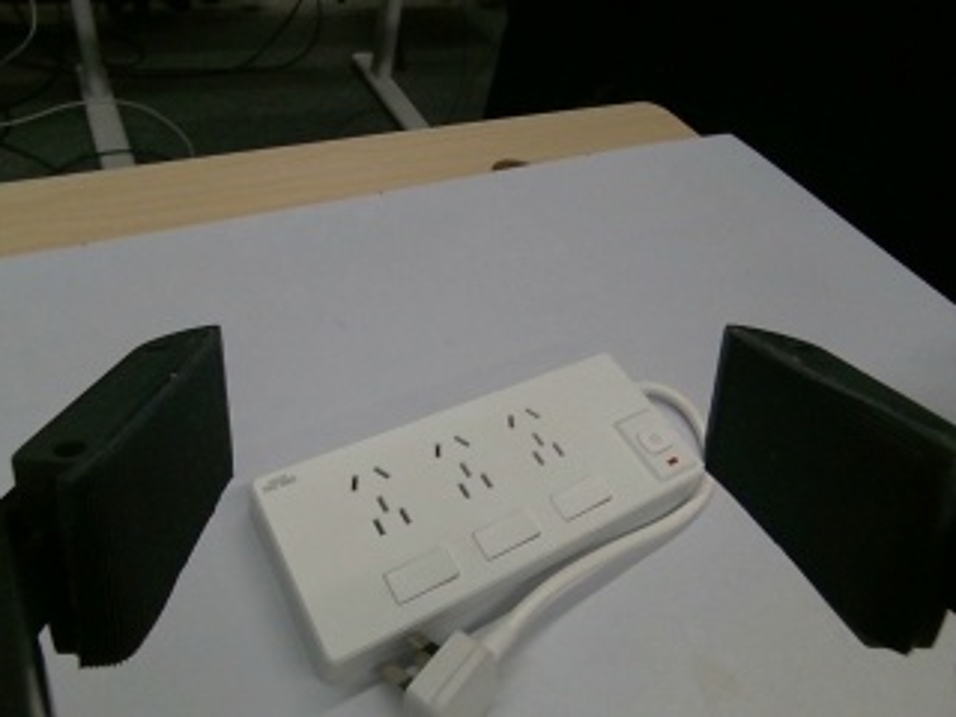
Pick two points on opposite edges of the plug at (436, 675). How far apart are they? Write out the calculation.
Physical size ≈ 4.4 cm
Edge pixels: (386, 675), (494, 675)
Apparent size = 494 - 386 = 108 px
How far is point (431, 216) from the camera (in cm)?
46.0
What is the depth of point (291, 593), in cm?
26.4
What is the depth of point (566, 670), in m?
0.277
